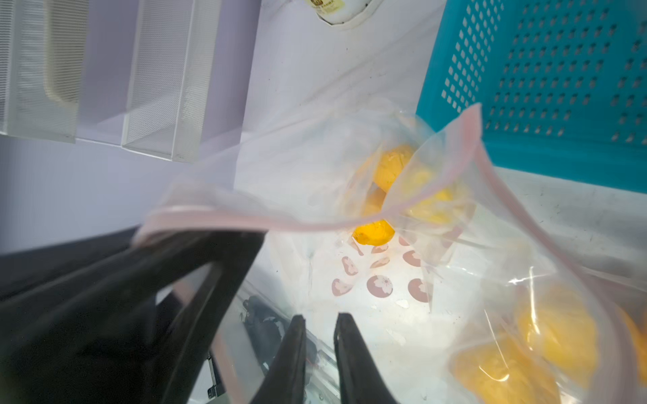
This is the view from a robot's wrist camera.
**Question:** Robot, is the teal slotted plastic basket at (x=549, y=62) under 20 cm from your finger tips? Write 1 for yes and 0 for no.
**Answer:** 0

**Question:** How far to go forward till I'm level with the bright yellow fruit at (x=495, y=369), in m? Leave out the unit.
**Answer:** 0.069

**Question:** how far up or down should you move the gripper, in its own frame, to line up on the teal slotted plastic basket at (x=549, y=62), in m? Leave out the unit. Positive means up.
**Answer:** 0.100

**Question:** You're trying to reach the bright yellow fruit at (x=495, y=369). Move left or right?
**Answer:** right

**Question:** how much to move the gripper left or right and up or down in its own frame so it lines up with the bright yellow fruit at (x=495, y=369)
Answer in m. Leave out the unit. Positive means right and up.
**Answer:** (0.174, -0.156)

